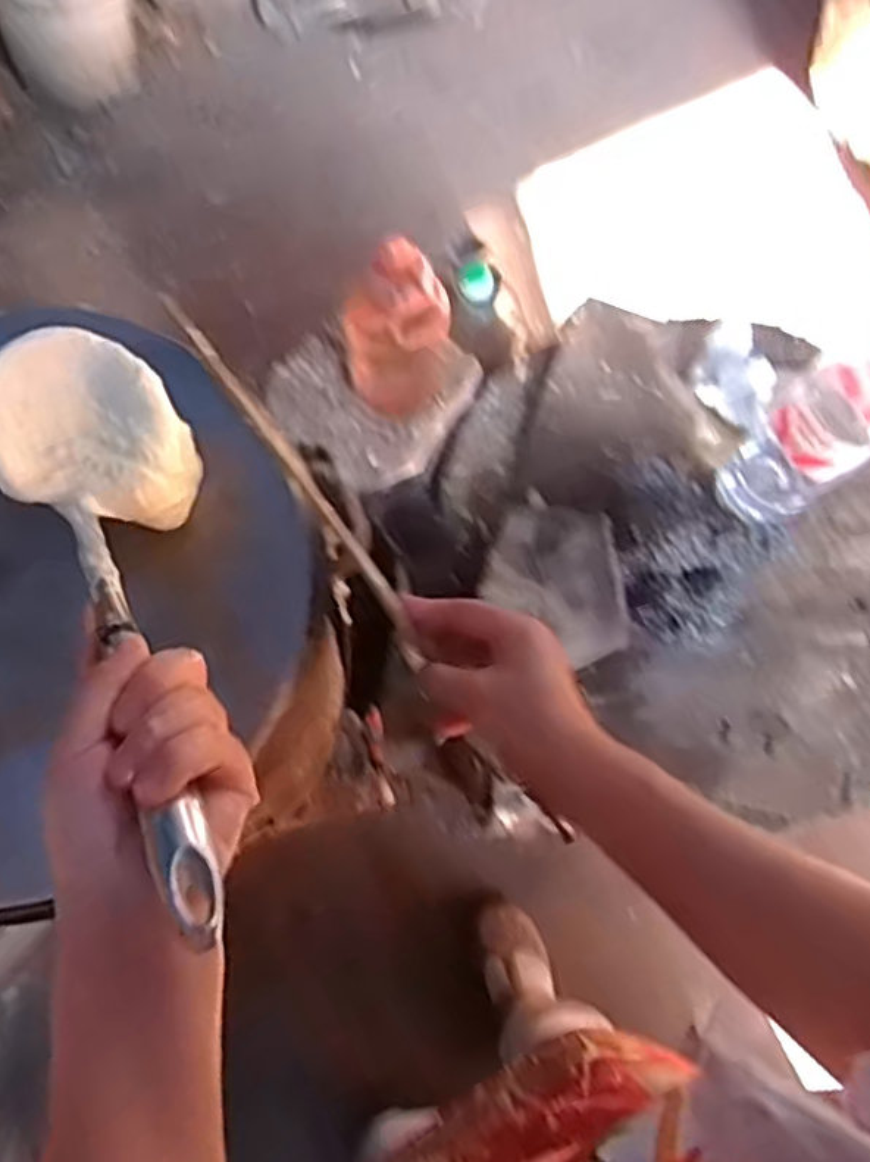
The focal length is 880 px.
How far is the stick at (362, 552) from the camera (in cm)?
53.6
